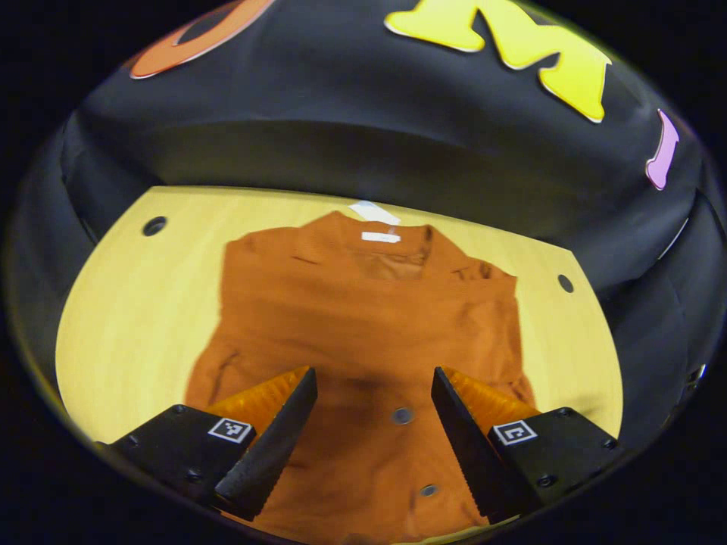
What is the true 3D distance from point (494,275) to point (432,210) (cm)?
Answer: about 17.3 cm
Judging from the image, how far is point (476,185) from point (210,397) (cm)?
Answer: about 47.8 cm
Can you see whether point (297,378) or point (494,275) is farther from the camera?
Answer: point (494,275)
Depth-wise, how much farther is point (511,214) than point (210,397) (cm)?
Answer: about 22.0 cm
